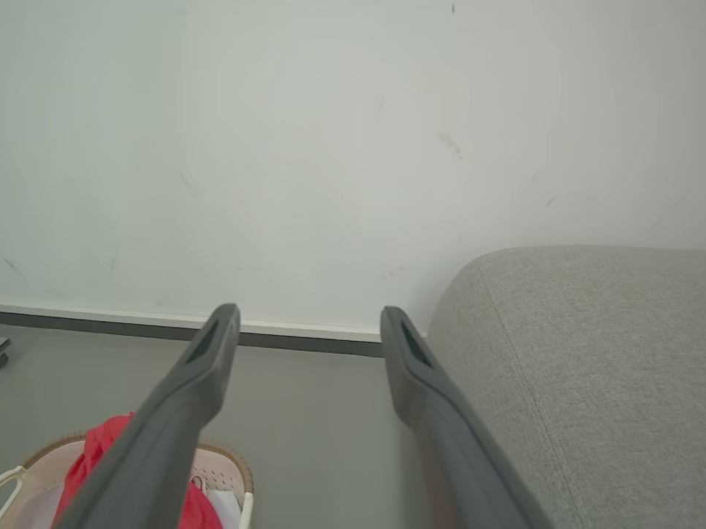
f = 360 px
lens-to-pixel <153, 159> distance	58.2 cm.
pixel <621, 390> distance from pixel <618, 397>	0.6 cm.
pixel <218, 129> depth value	55.4 cm.
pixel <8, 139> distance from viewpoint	57.5 cm.
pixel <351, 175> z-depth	57.9 cm.
